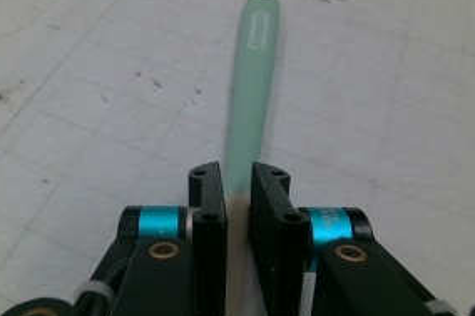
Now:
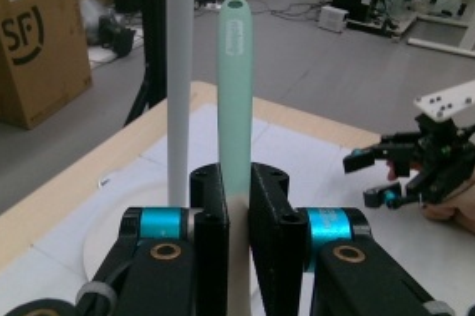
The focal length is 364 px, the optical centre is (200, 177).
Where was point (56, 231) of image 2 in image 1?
out of view
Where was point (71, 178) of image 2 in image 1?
out of view
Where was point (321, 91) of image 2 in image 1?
out of view
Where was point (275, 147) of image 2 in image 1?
out of view
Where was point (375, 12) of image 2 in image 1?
out of view
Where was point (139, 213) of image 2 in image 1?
on the gripper
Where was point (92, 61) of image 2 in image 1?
out of view
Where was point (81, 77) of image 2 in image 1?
out of view
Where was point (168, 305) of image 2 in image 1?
on the gripper
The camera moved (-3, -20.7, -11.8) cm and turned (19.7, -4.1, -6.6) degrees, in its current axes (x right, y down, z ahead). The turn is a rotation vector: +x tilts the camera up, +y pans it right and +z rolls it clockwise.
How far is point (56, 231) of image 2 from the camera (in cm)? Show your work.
In image 1: out of view, so can't triangulate
Estimated depth ≈ 43.1 cm
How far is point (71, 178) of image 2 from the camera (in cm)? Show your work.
In image 1: out of view, so can't triangulate
Estimated depth ≈ 52.9 cm
